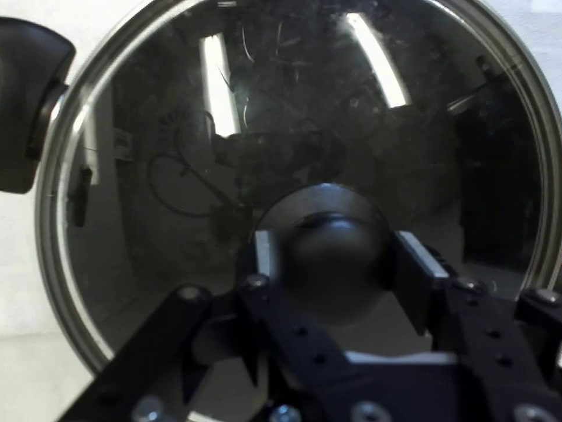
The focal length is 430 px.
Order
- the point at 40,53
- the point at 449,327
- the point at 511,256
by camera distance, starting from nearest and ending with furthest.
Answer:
the point at 449,327 < the point at 40,53 < the point at 511,256

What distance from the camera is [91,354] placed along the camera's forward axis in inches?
8.16

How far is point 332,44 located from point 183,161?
0.282 feet

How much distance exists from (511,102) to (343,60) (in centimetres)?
8.4

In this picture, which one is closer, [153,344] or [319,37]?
[153,344]

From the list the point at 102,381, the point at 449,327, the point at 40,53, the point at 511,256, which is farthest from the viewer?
the point at 511,256

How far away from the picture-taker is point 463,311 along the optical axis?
0.363ft

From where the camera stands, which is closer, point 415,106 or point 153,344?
point 153,344

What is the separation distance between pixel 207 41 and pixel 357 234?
0.108m

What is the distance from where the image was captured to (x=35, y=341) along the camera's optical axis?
1.109 ft

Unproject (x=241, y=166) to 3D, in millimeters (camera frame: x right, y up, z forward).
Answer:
(-19, 21, 201)

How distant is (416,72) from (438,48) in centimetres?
1.4

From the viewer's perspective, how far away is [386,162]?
8.25 inches

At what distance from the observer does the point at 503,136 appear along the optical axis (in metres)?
0.214

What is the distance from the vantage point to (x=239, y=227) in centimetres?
20.6

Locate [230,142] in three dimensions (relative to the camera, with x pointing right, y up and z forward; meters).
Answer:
(-0.023, 0.032, 0.199)

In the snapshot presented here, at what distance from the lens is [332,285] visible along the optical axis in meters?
0.160

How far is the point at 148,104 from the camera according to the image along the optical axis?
19.3 cm

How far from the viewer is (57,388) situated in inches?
13.82

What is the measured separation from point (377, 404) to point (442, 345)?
58mm

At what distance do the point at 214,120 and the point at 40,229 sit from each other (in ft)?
0.322

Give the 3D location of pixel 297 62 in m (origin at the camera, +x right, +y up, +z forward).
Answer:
(0.007, 0.067, 0.196)
